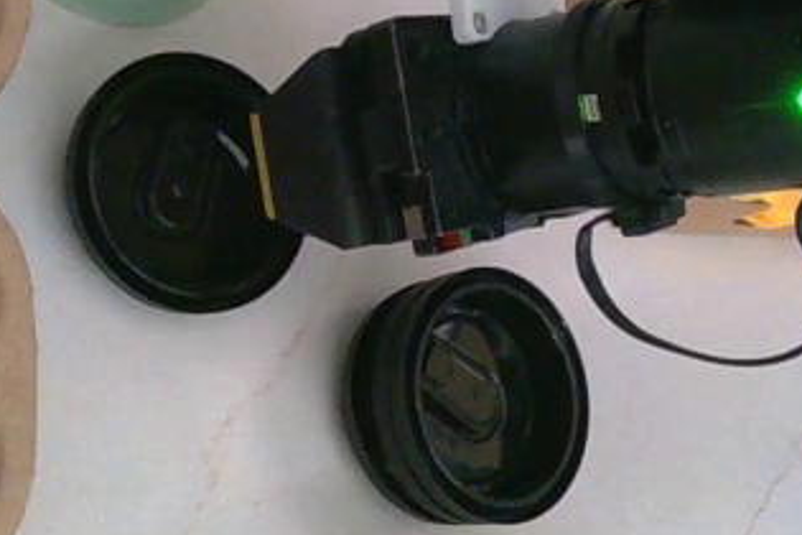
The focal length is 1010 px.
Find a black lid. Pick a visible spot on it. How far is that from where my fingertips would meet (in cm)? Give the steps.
Where the fingertips would meet: at (410, 526), depth ≈ 9.4 cm
Black lid: at (164, 182), depth ≈ 34.6 cm
Ahead = object depth − fingertip depth = 34.6 − 9.4 = 25.2 cm
Right of the fingertips ≈ -8.1 cm
Down from the fingertips ≈ -2.5 cm
Total distance = √(ahead² + right² + down²) = √(25.2² + (-8.1)² + (-2.5)²) = 26.6 cm
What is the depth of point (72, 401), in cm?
31.1
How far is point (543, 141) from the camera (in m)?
0.26
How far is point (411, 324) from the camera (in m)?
0.34
